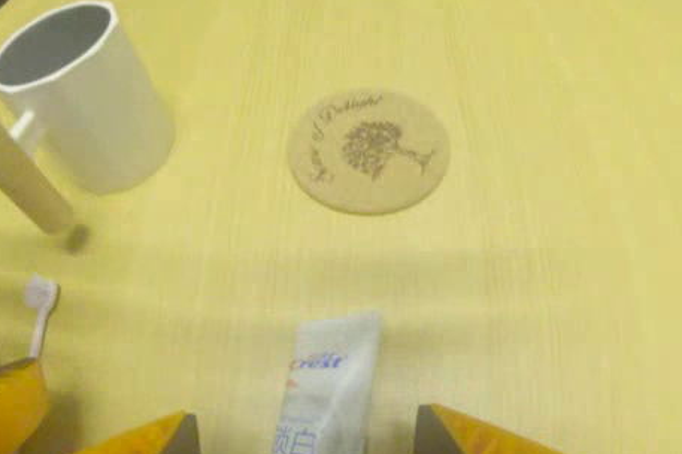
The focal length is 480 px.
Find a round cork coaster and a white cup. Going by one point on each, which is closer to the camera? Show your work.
Round cork coaster: at (369, 148), depth ≈ 25.5 cm
White cup: at (70, 81), depth ≈ 18.5 cm
Comparison: 18.5 < 25.5
Closer: white cup
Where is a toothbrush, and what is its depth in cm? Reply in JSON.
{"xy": [44, 290], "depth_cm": 22.3}
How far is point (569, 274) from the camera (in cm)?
20.7
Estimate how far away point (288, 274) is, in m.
0.222
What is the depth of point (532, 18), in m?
0.327
